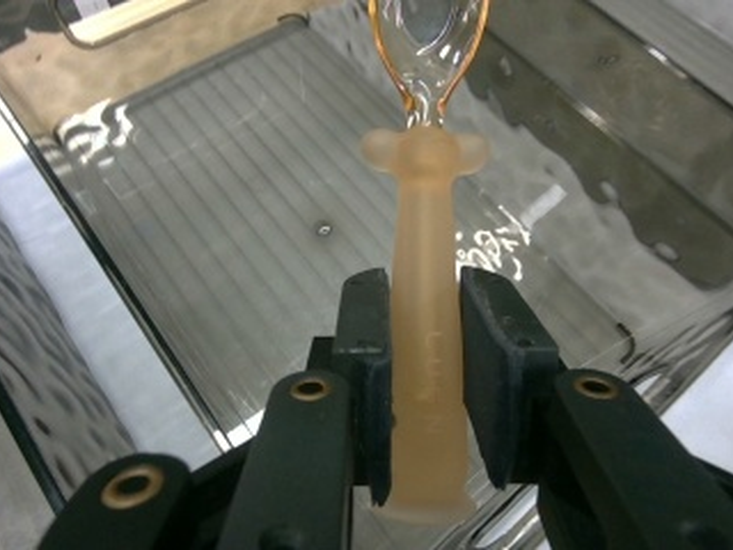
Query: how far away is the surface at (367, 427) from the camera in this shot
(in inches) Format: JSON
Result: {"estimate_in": 2.9}
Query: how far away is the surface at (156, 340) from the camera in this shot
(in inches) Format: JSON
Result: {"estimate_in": 8.1}
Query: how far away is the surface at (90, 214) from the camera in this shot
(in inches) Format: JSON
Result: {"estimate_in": 8.9}
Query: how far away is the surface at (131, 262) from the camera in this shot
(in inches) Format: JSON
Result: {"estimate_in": 8.5}
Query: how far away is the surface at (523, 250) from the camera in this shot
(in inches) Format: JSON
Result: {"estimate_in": 8.9}
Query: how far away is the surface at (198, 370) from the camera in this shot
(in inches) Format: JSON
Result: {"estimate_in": 7.8}
